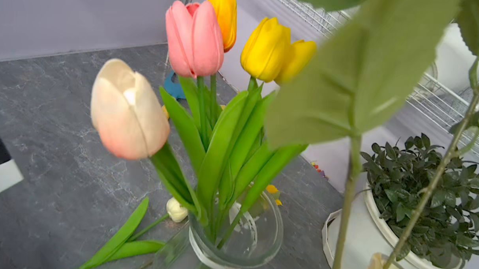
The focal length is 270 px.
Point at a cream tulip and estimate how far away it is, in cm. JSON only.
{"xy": [128, 111], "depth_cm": 12.3}
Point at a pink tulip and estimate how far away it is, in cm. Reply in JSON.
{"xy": [194, 39], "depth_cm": 15.7}
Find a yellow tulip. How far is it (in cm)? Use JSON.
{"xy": [265, 50], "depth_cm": 20.7}
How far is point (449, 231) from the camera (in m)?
0.359
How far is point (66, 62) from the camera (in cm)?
54.5
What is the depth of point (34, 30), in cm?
53.8
